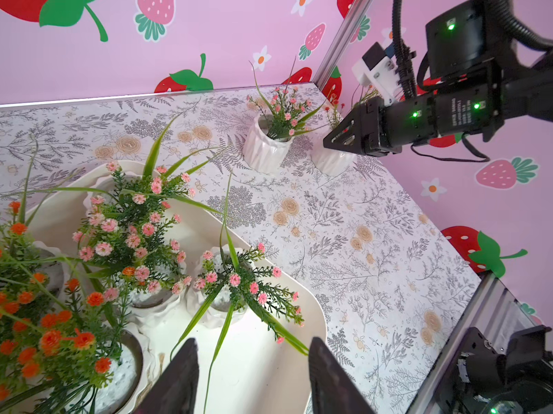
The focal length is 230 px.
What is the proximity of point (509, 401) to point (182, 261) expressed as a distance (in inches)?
21.80

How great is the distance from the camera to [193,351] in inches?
3.17

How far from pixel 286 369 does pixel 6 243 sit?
0.321m

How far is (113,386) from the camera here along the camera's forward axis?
0.639 ft

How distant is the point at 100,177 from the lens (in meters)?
0.268

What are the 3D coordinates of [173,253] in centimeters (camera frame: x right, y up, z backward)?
(-9.8, -4.1, -20.9)

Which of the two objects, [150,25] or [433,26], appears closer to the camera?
[433,26]

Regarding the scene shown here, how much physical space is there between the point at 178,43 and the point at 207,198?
0.314 m

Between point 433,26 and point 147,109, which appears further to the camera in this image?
point 147,109

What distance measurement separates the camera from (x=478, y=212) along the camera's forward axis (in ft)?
2.044

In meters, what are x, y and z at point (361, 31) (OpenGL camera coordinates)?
(0.238, 0.467, -0.700)

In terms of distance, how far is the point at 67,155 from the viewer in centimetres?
35.0

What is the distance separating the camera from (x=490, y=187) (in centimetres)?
59.5

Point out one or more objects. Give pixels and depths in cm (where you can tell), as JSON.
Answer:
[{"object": "orange-flowered pot", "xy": [120, 373], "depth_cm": 20.2}, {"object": "red-flowered pot", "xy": [331, 163], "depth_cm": 53.9}, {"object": "small pink-flowered pot", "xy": [221, 311]}]

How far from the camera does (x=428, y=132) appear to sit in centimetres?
29.7

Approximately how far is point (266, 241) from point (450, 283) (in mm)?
442

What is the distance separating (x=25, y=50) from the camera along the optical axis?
33.3 cm

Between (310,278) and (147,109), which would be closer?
(310,278)
